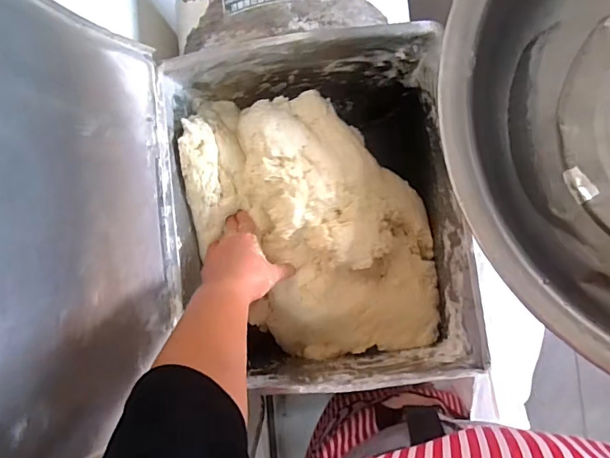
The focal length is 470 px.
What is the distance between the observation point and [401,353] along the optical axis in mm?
619

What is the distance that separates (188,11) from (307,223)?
15.06 inches

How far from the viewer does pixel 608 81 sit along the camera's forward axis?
39.0cm

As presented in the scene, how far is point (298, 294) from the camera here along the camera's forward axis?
0.59 m

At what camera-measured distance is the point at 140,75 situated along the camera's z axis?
53.1cm

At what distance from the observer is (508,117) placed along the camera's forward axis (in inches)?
15.28

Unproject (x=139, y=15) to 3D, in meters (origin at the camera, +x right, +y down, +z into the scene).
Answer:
(-0.245, -0.317, 0.702)

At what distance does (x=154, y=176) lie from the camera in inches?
21.06

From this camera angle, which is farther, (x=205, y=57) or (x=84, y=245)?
(x=205, y=57)

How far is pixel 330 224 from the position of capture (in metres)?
0.56

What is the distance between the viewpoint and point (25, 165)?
389 mm

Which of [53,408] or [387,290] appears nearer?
[53,408]

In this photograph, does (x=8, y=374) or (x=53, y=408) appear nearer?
(x=8, y=374)

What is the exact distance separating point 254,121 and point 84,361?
12.69 inches

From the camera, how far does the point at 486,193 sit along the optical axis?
0.32 metres

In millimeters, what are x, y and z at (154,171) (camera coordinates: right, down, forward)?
(-170, -65, 535)

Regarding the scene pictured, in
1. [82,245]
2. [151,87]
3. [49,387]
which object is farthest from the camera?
[151,87]

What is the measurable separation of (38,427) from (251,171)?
333 millimetres

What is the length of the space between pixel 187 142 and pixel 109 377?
27.3cm

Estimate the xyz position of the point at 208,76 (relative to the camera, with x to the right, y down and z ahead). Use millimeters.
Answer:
(-123, -194, 604)

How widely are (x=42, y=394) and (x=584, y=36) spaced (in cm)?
52.6

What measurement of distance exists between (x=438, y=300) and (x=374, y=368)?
0.488 feet

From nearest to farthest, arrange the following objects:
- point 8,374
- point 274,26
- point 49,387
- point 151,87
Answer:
1. point 8,374
2. point 49,387
3. point 151,87
4. point 274,26
